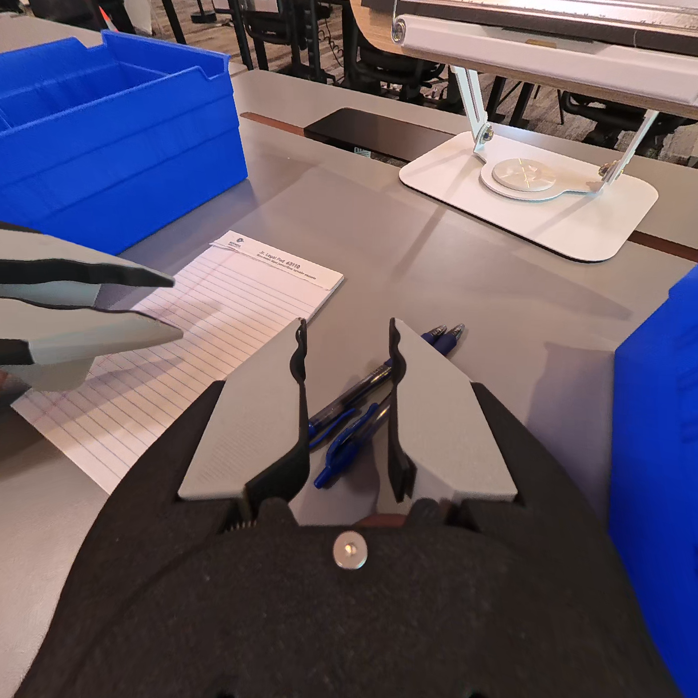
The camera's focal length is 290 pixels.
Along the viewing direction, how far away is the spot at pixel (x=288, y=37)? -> I'd say 215.8 centimetres.
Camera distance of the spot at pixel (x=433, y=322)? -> 21.8 centimetres from the camera.
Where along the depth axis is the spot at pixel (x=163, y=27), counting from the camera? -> It's roughly 378.4 centimetres from the lens.
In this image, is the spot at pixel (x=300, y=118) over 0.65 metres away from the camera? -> No
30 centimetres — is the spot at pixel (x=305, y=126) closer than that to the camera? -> No
